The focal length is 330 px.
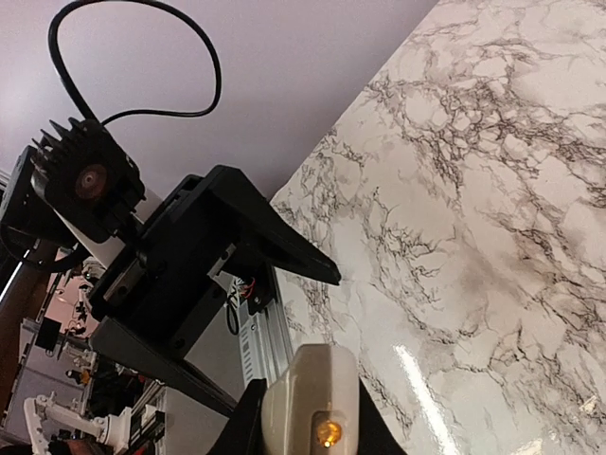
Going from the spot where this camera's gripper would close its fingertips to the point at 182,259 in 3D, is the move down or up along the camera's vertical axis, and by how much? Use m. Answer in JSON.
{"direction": "up", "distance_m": 0.032}

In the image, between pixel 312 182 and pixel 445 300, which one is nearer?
pixel 445 300

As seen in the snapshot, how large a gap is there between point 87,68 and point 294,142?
18.92 inches

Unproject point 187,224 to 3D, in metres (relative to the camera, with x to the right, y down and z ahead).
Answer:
(-0.057, 0.000, 0.167)

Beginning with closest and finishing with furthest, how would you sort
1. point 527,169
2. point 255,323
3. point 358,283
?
point 527,169 → point 358,283 → point 255,323

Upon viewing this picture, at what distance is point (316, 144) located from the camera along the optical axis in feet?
2.342

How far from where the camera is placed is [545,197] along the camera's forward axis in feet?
0.767

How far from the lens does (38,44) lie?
455mm

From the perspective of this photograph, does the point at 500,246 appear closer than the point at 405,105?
Yes

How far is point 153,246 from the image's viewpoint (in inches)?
6.17

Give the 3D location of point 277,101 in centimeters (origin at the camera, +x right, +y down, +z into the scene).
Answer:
(-3.7, -25.7, 64.9)

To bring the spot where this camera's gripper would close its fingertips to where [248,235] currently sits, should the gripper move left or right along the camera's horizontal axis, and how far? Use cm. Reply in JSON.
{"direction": "left", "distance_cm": 2.9}

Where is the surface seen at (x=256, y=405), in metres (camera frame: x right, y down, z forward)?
(-0.010, 0.046, 0.074)

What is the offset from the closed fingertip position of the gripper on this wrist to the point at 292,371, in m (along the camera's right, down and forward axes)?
(-0.003, -0.021, -0.030)

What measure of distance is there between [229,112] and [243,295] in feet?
1.210

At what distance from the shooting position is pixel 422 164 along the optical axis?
1.267 feet

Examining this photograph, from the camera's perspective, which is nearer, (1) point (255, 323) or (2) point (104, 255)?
(2) point (104, 255)

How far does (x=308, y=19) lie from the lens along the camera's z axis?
566 millimetres

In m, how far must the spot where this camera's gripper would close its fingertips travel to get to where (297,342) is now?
0.351

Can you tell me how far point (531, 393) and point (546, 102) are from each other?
0.284 meters

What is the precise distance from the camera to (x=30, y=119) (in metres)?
0.537

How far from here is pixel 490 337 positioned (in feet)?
0.753

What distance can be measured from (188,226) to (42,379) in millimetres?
3823

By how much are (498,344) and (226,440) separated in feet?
0.811

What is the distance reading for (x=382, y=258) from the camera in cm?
37.7

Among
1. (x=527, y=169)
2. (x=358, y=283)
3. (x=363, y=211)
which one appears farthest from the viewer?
(x=363, y=211)

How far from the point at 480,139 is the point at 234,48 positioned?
48.3cm
